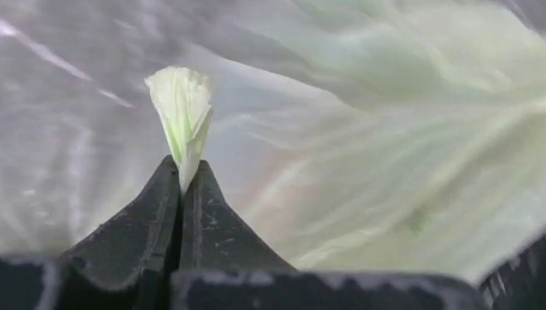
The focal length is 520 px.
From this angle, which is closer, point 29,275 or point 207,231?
point 29,275

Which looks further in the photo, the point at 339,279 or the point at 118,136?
the point at 118,136

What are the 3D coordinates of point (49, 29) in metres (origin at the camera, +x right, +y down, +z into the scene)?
(-0.182, -0.102, 0.397)

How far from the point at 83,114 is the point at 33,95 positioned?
45 millimetres

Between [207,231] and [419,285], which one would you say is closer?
[419,285]

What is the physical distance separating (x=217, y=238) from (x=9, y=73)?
1.241ft

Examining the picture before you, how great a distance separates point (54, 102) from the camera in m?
0.397

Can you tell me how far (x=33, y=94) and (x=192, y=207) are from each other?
0.348m

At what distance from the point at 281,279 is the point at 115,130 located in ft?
1.267

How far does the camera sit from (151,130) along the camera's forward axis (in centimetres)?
39.9

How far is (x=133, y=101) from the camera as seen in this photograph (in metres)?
0.400

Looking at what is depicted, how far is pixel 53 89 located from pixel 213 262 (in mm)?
367

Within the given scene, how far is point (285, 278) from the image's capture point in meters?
0.035

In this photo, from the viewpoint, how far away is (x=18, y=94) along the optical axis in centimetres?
39.6

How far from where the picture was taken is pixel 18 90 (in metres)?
0.396

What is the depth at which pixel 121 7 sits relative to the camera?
0.399 m

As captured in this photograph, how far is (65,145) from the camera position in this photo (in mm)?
397

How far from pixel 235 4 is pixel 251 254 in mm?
349

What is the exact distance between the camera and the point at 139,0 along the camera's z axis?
400 mm

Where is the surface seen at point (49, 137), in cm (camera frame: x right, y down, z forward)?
(-17.8, -1.3, 39.7)

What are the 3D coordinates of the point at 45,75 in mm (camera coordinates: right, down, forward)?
(-184, -64, 397)

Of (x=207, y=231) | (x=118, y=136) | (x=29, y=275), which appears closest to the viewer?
(x=29, y=275)

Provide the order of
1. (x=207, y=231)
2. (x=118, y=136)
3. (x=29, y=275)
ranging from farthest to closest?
(x=118, y=136), (x=207, y=231), (x=29, y=275)
